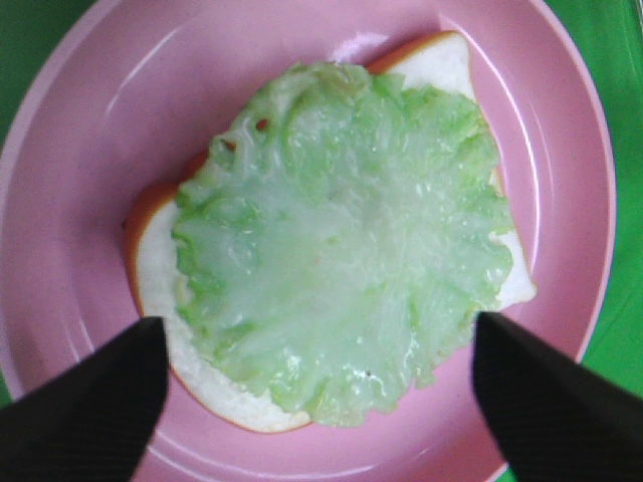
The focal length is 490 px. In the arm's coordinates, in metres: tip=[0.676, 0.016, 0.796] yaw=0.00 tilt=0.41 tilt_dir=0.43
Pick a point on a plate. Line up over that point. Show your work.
Plate: at (142, 82)
Where the gripper would land: (279, 304)
Offset right in the picture ≈ -0.035 m
Offset up in the picture ≈ 0.064 m
Picture right, in the arm's axes = (cos(yaw), sin(yaw)) = (cos(0.00), sin(0.00)) = (1.000, 0.000)
Picture up, in the arm's axes = (-sin(yaw), cos(yaw)) = (0.000, 1.000)
Move = offset right · picture right + offset up · picture up = -0.035 · (1.000, 0.000) + 0.064 · (0.000, 1.000) = (-0.035, 0.064) m
Target = tip + move = (0.676, 0.016) + (-0.035, 0.064) = (0.641, 0.080) m
Distance to move = √((-0.035)² + 0.064²) = 0.073 m
Lined up before the move (within 0.02 m)? 0.073 ≥ 0.02, so no
